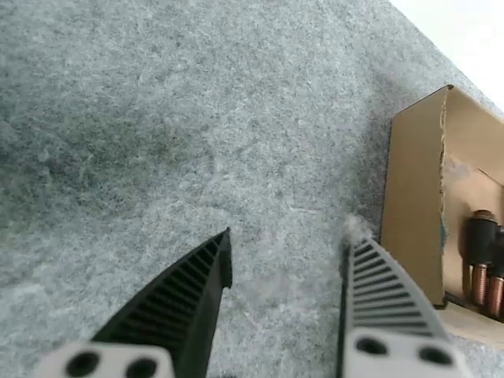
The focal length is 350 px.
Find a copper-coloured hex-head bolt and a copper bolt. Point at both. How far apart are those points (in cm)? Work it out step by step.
Copper-coloured hex-head bolt: pixel (482, 224), depth ≈ 29.2 cm
Copper bolt: pixel (478, 290), depth ≈ 26.8 cm
Difference across the image ≈ 5.1 cm
Depth difference = 29.2 - 26.8 = 2.4 cm
Straight-line distance = √(difference across the image² + depth difference²) = √(5.1² + 2.4²) = 5.6 cm
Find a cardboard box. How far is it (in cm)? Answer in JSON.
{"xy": [429, 130], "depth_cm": 24.9}
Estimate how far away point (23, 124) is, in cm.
16.5
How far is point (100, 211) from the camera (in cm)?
17.0
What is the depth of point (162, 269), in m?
0.175
